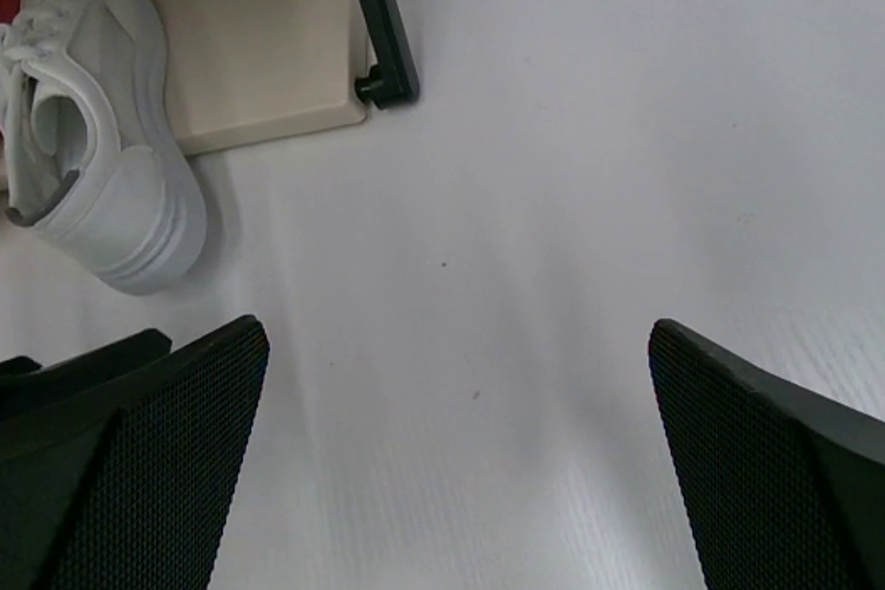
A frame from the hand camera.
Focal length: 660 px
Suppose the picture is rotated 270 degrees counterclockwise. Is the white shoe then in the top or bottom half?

top

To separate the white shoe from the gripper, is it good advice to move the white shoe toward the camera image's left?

yes

